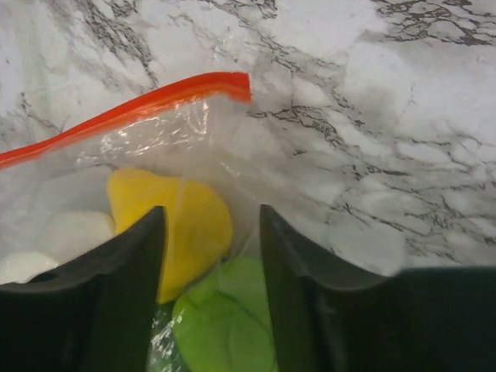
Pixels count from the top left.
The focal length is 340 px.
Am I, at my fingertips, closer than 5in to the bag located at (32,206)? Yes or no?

No.

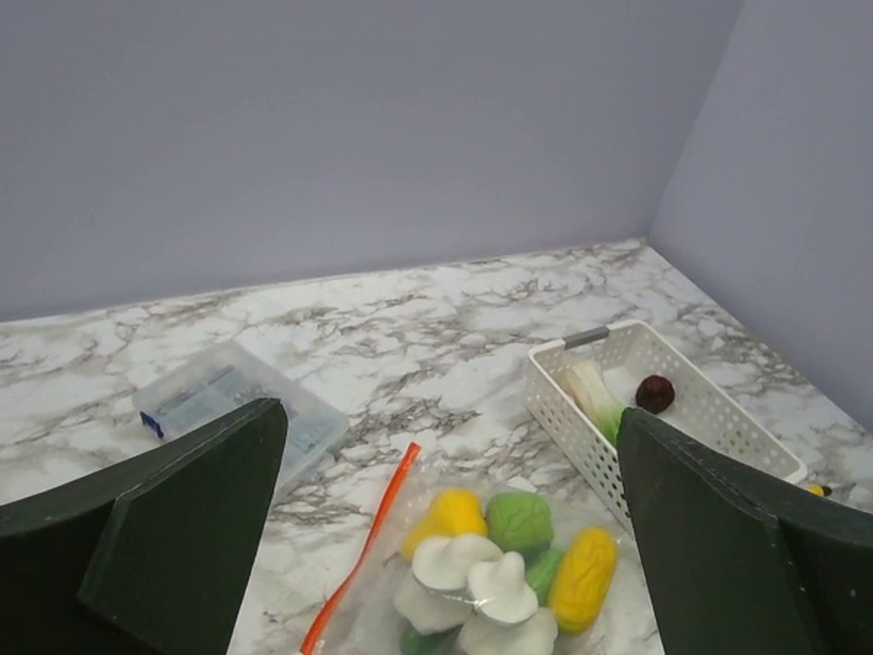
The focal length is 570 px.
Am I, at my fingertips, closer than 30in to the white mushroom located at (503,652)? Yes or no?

Yes.

